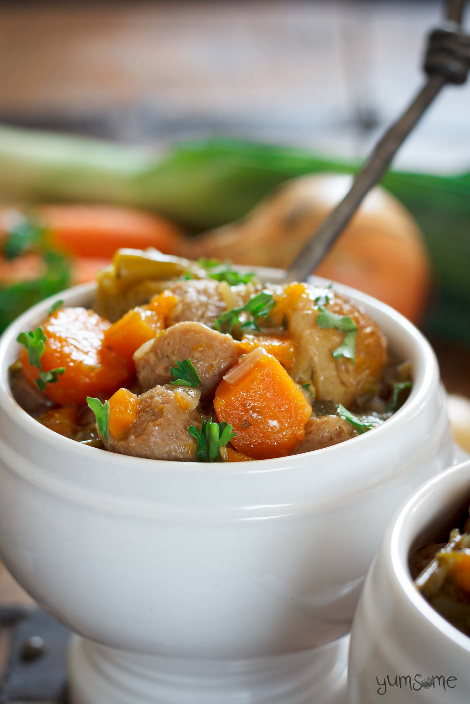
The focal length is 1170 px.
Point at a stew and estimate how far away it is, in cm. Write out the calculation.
Location: (208, 365)
Opposite edges: (19, 360), (411, 371)
Size in the image = sqrt((411 - 19)^2 + (371 - 360)^2) = 392 px
True size: about 9.5 cm
Depth = focal length * true size / size in the image = 1170 * 9.5 / 392 = 28.4 cm
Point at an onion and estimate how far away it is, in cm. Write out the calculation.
Location: (356, 252)
Opposite edges: (204, 235), (428, 262)
Size in the image = sqrt((428 - 204)^2 + (262 - 235)^2) = 226 px
True size: about 9.5 cm
Depth = focal length * true size / size in the image = 1170 * 9.5 / 226 = 49.2 cm
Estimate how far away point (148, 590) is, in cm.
25.3
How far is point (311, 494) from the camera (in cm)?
25.2
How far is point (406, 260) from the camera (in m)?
0.483
